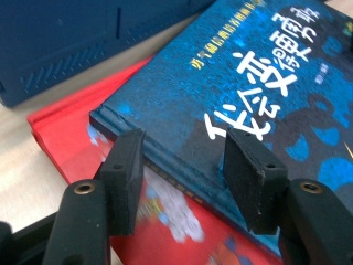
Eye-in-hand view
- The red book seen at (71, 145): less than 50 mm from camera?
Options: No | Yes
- No
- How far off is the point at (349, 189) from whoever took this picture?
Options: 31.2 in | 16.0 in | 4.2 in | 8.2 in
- 4.2 in
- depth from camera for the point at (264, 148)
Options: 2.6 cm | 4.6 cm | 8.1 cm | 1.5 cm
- 8.1 cm
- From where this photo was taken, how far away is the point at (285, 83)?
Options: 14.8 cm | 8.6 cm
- 14.8 cm
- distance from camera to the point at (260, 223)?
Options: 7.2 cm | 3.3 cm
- 7.2 cm
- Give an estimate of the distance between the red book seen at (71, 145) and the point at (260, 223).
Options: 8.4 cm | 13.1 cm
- 8.4 cm
